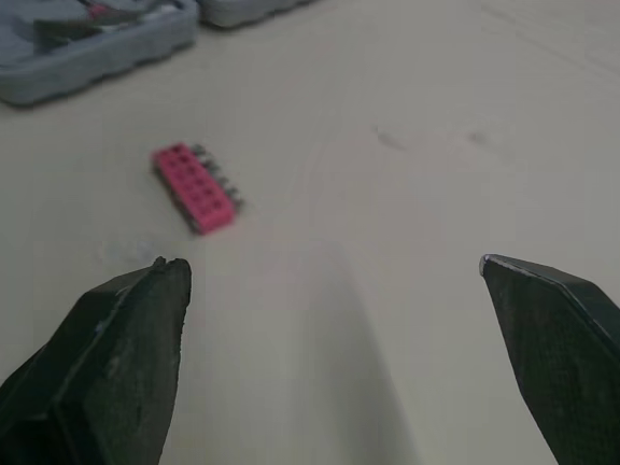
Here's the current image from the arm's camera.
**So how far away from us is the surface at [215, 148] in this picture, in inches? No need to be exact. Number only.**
8

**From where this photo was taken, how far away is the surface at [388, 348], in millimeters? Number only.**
141

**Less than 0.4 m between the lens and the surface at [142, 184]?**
yes

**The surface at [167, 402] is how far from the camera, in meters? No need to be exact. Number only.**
0.08

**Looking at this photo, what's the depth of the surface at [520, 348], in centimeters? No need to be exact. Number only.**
8

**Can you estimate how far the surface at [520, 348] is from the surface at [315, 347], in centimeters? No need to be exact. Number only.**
7

